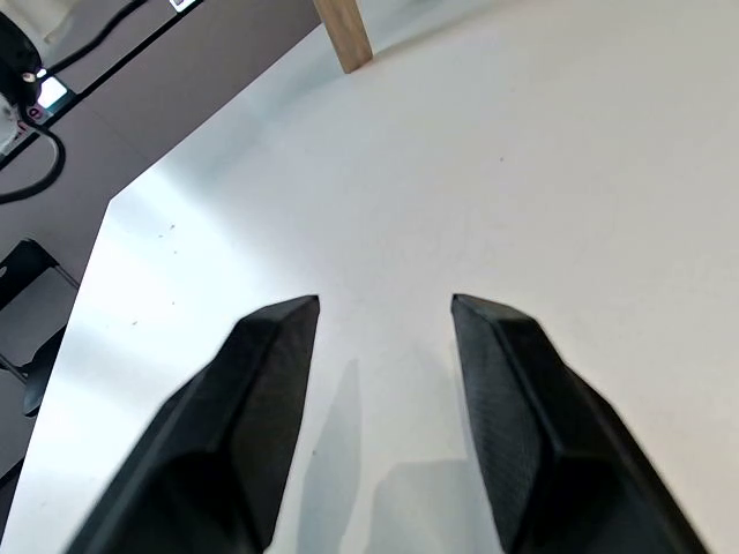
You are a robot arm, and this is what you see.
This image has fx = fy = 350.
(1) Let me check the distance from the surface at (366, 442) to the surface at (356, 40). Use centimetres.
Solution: They're about 38.8cm apart.
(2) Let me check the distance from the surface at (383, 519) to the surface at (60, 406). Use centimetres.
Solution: They're about 24.7cm apart.
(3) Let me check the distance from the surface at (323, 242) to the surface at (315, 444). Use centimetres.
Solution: They're about 11.0cm apart.
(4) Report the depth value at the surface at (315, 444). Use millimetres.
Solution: It's 117mm away.
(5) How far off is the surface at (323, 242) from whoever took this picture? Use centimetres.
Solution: The camera is 19.3cm from the surface at (323, 242).
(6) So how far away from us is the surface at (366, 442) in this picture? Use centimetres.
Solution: 10.8cm, roughly.
